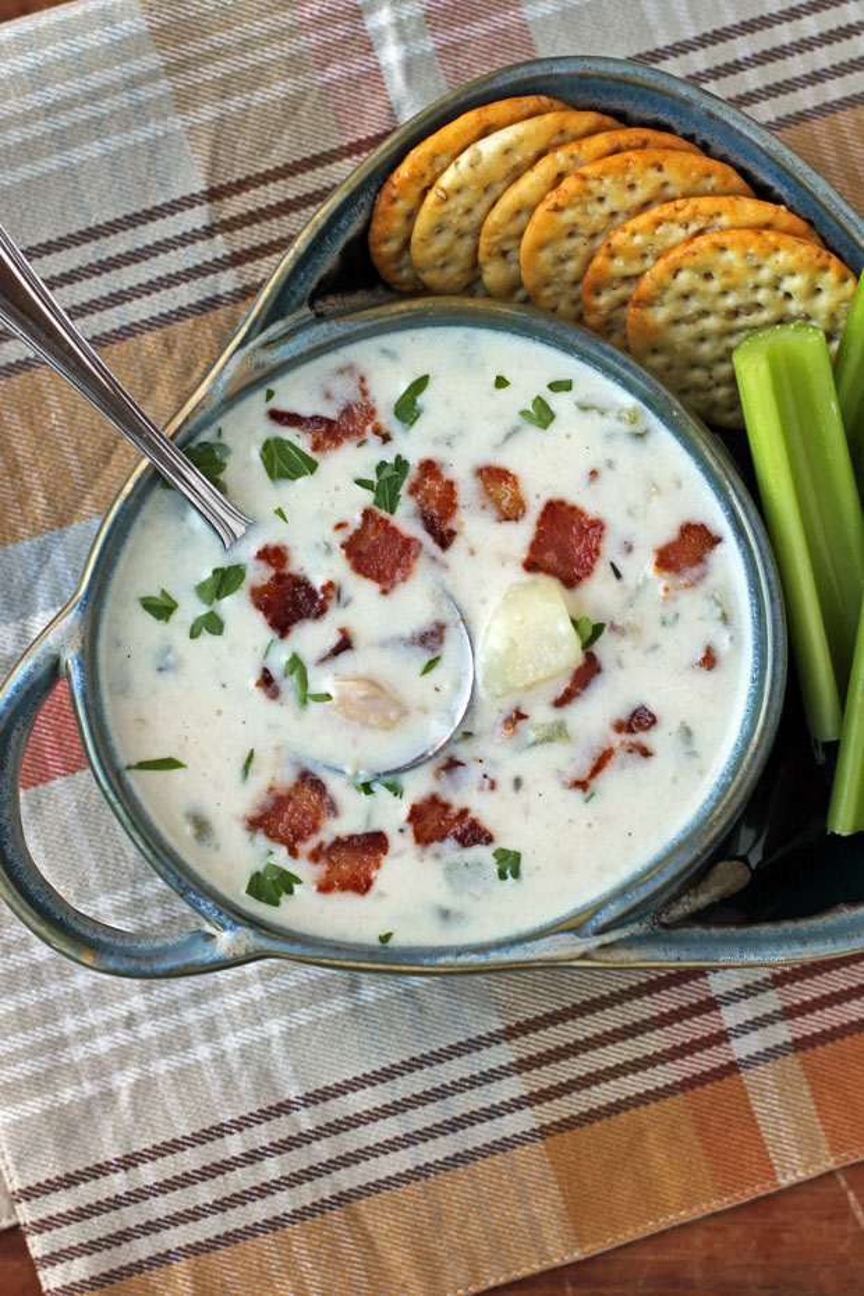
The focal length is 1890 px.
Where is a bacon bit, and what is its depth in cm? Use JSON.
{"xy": [336, 427], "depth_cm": 43.0}
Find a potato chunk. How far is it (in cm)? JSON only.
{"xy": [527, 638], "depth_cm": 42.1}
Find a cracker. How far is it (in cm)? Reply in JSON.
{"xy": [658, 241], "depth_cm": 43.0}
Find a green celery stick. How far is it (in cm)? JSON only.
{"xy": [788, 513], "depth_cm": 43.5}
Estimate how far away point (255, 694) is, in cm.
43.0
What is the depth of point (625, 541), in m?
0.427
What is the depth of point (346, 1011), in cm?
48.2
